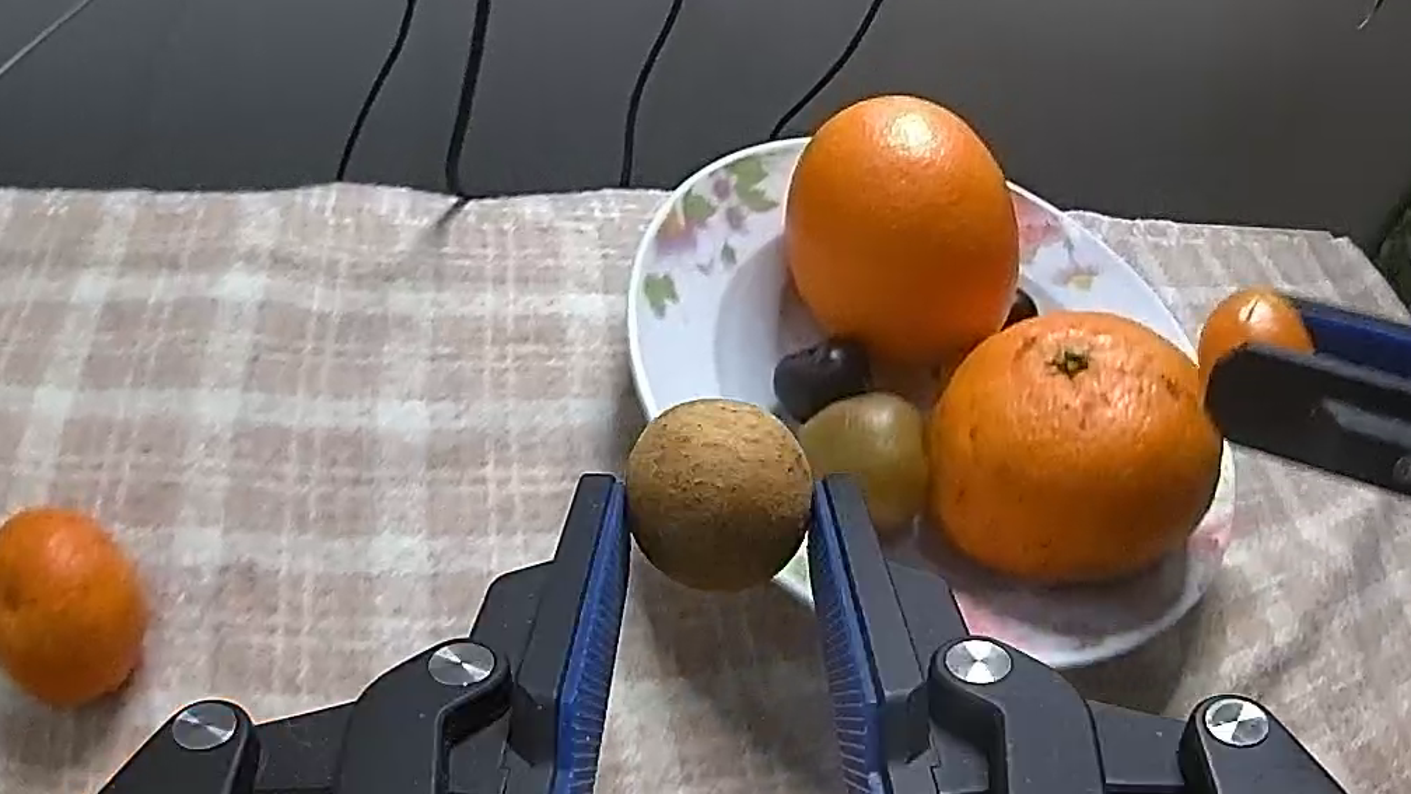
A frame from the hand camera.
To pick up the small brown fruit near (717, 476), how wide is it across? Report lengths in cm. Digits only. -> 2.5
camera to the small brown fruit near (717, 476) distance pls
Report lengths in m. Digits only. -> 0.110
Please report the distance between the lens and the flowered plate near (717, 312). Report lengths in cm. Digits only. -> 22.4
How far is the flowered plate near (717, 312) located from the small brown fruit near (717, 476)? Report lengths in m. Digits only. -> 0.116
